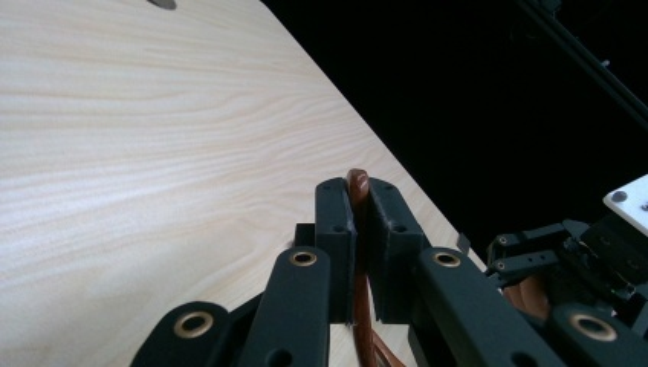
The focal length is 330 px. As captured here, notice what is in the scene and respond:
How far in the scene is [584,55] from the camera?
36.99 inches

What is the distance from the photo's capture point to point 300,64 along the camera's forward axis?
1.615 ft

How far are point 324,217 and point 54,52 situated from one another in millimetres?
238

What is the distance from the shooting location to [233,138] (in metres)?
0.28

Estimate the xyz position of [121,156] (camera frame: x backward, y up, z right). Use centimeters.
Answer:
(-20.0, 1.6, -12.3)

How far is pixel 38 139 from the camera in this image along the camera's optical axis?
173mm

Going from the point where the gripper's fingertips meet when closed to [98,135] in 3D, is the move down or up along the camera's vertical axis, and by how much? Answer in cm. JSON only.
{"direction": "up", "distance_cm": 3.7}

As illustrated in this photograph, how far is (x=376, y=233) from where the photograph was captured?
0.282 ft

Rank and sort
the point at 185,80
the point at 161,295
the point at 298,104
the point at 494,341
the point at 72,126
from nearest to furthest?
the point at 494,341, the point at 161,295, the point at 72,126, the point at 185,80, the point at 298,104

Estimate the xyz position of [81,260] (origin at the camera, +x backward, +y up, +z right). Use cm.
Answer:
(-15.2, -3.6, -11.2)

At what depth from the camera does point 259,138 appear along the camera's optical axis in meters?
0.31

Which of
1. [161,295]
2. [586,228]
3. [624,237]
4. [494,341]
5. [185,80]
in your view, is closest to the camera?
[494,341]

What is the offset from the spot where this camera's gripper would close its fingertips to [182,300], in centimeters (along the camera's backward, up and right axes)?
(-5.8, -5.3, -8.3)

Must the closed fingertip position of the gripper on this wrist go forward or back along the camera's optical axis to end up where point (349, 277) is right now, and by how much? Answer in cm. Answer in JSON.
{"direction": "back", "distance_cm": 3.3}

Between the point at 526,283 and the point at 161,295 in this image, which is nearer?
the point at 161,295

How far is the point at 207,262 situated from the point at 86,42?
0.19 metres

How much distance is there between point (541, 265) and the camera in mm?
233

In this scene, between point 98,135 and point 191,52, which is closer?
point 98,135

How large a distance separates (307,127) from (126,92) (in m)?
0.19

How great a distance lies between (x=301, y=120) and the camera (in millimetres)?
384

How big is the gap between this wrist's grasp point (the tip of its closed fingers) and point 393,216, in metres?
0.03

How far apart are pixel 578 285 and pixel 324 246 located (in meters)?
0.24

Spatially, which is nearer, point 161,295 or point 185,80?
point 161,295

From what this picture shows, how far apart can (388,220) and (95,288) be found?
0.468ft

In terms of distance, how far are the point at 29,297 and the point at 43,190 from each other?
0.05 m

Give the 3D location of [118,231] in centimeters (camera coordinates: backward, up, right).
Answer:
(-17.1, -2.5, -10.7)

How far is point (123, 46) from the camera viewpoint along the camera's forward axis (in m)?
0.26
